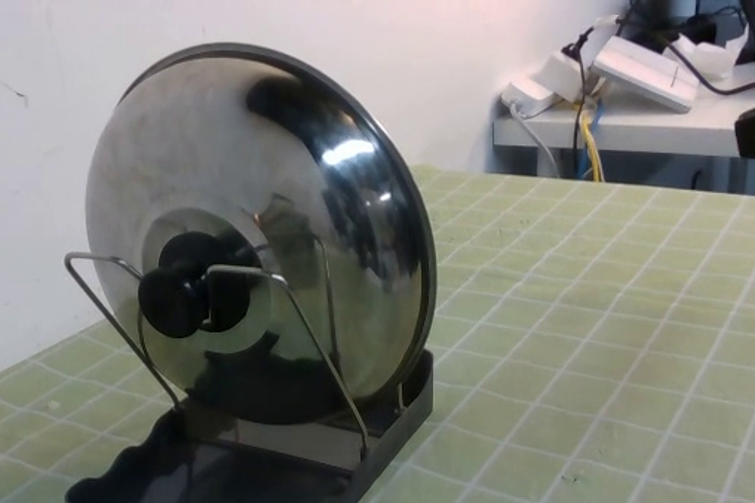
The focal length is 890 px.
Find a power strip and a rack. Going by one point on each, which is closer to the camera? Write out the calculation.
Power strip: pixel (613, 67), depth ≈ 123.0 cm
Rack: pixel (214, 497), depth ≈ 51.3 cm
Compare the depths: 51.3 < 123.0
Closer to the camera: rack
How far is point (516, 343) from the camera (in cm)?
65.9
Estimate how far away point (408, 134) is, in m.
1.116
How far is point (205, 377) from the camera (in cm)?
50.8
